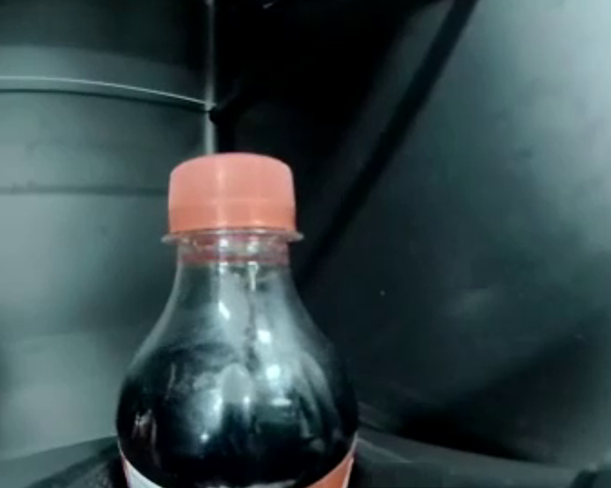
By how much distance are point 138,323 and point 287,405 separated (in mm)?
172

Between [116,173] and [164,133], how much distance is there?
0.050m

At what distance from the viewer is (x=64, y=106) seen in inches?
5.61

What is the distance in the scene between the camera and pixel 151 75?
18.8 cm

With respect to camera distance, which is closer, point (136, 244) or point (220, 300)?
point (220, 300)

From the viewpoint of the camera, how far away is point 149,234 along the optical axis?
182 millimetres

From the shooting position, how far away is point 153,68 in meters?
0.189

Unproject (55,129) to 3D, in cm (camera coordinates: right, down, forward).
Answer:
(-16.4, -9.1, 13.8)

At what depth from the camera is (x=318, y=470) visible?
0.048 m

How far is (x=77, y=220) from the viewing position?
14.7 centimetres

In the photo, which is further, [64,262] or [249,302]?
[64,262]

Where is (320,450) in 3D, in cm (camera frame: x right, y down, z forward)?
(0.5, 4.3, 4.9)

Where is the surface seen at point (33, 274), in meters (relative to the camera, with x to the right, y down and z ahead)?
(-0.174, 0.012, 0.122)

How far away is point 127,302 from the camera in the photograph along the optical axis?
0.166 meters

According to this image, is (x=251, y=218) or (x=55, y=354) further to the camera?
(x=55, y=354)

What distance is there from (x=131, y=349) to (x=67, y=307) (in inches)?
2.23

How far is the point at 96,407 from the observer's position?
0.139m

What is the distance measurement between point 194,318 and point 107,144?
185 mm

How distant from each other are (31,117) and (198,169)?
0.189m

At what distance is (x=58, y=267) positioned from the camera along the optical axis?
135 millimetres

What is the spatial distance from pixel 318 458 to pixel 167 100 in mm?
247
